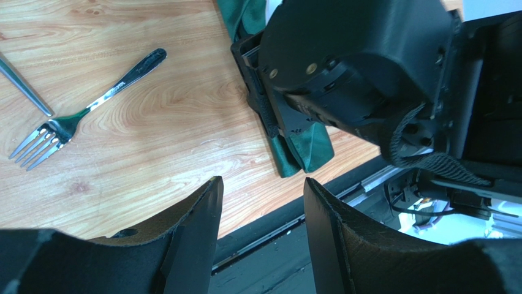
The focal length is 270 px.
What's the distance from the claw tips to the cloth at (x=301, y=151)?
20.4 cm
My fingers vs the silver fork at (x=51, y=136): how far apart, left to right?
left 18.9 cm
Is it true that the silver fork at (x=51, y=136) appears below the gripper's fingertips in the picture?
no
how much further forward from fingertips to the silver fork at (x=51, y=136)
7.4 cm
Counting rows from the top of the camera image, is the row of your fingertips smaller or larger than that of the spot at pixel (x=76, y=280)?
smaller
